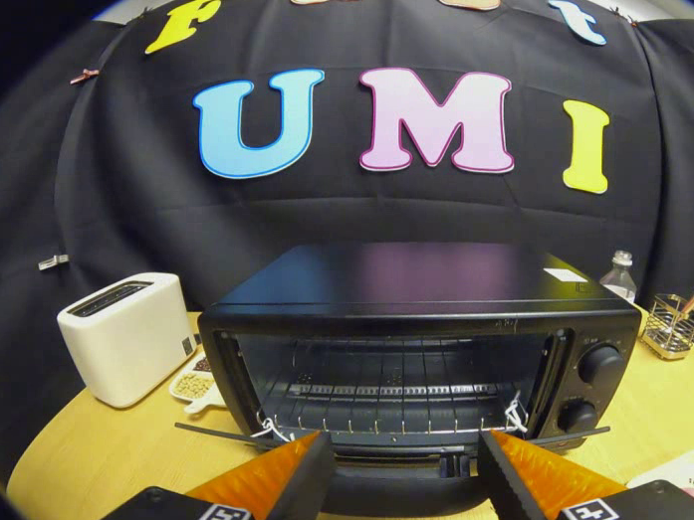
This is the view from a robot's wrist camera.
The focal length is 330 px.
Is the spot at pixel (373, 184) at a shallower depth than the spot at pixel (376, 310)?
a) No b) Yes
a)
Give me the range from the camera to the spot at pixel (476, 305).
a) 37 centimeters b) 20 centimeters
b)
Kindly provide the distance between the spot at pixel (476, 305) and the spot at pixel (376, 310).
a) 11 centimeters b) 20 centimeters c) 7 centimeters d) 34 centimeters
c)
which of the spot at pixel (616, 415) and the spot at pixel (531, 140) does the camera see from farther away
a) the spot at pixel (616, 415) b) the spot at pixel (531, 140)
b)
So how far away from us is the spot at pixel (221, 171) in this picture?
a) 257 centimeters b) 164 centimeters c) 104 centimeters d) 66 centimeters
d)
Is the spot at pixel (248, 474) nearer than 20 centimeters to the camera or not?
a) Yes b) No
a)
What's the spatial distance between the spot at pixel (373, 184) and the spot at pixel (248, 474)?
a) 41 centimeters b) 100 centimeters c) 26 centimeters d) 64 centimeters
d)
